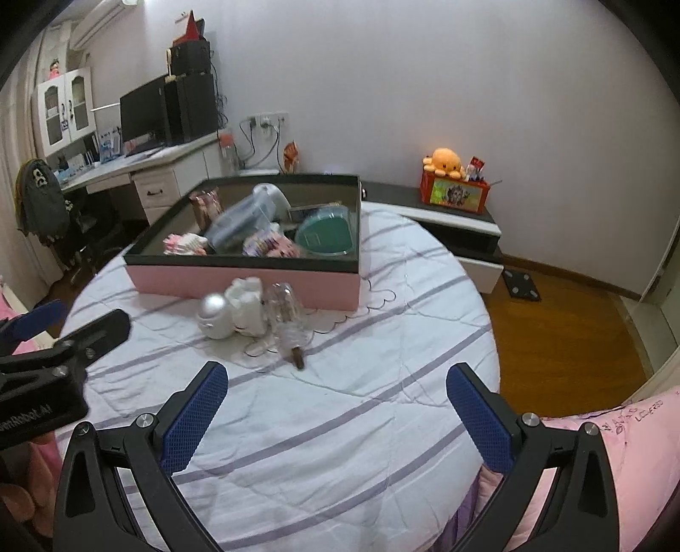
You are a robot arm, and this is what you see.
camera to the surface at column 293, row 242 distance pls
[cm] The surface at column 293, row 242 sits 33.8 cm from the camera.
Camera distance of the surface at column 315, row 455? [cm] In camera coordinates, the surface at column 315, row 455 has a depth of 15.7 cm.
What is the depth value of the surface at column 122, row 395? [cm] The z-distance from the camera to the surface at column 122, row 395 is 17.1 cm.
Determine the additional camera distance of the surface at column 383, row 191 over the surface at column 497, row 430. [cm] Taking the surface at column 497, row 430 as the reference, the surface at column 383, row 191 is farther away by 119.0 cm.
